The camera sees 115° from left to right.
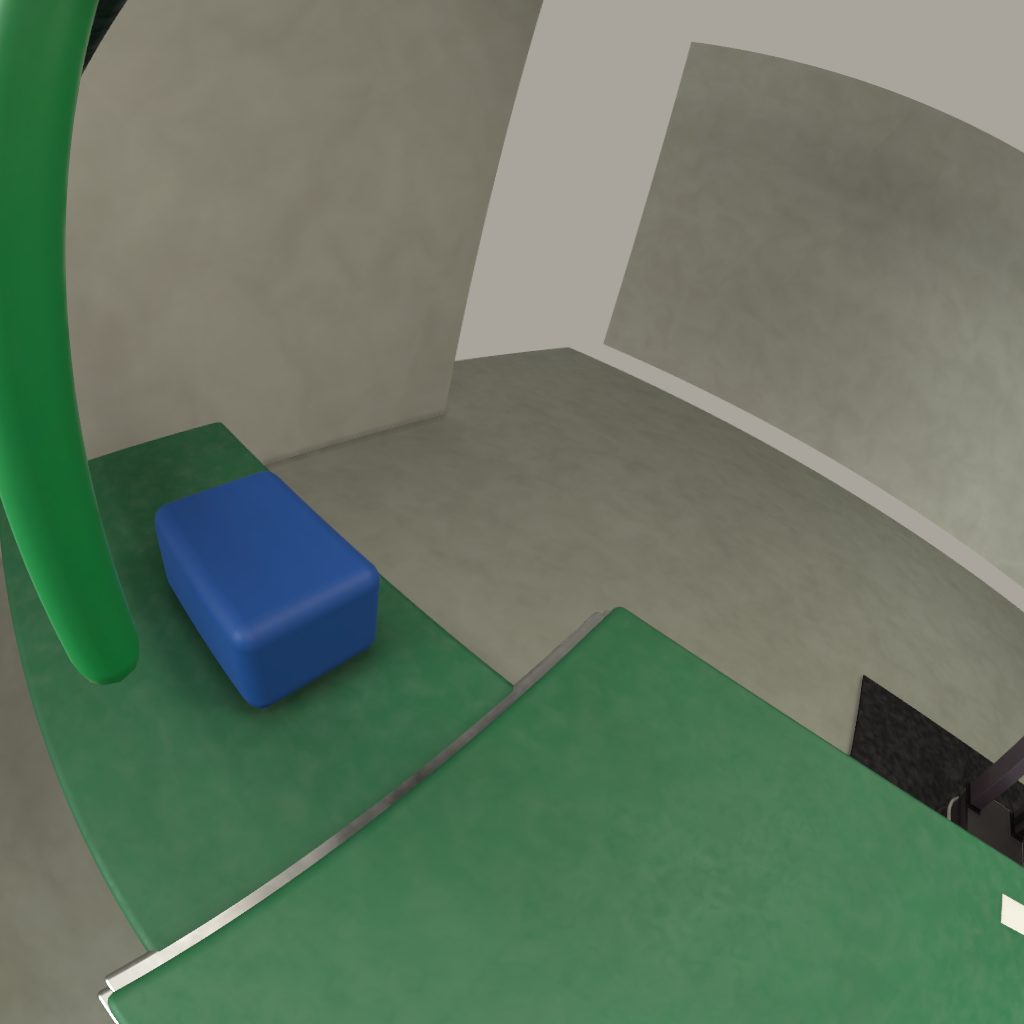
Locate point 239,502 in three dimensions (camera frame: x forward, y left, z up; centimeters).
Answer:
(74.6, 44.2, 1.5)

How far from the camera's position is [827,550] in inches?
129.07

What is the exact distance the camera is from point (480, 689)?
79.0 centimetres

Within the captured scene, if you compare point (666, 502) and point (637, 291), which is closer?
point (666, 502)

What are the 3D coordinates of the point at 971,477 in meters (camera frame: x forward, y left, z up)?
(4.202, -5.322, 0.400)

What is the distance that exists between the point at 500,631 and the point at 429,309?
6.518 feet

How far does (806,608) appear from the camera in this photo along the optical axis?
2.601m

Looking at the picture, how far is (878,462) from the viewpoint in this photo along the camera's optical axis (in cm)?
494.4

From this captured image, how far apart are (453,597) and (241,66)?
2.421m

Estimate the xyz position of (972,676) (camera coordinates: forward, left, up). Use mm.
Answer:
(2357, -3165, -1131)

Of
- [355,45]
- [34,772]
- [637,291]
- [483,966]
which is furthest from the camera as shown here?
[637,291]

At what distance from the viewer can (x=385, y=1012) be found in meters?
0.329

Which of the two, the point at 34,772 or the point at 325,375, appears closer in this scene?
the point at 34,772

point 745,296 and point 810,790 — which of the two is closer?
point 810,790

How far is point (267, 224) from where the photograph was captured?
182.4 cm

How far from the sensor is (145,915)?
0.351m

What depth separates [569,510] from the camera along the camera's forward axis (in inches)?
113.10

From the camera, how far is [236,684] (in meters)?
0.624

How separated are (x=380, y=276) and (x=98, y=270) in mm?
1482

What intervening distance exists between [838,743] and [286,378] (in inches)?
125.12

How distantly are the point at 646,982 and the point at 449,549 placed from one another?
2.029 metres

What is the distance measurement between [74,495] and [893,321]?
647.2 cm

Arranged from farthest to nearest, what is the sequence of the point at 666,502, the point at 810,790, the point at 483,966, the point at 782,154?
the point at 782,154 > the point at 666,502 > the point at 810,790 > the point at 483,966
